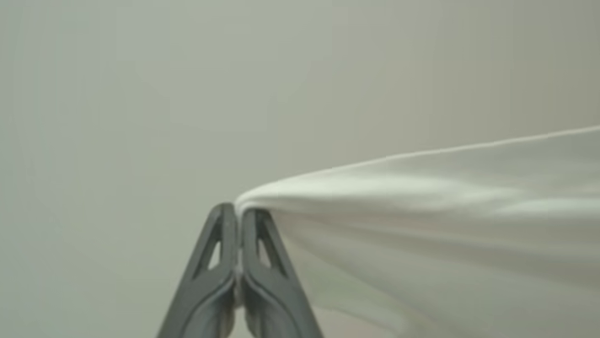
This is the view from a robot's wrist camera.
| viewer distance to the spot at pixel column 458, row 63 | 14 inches. |
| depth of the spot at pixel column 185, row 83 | 12 inches. |
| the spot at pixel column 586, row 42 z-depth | 16 inches. |
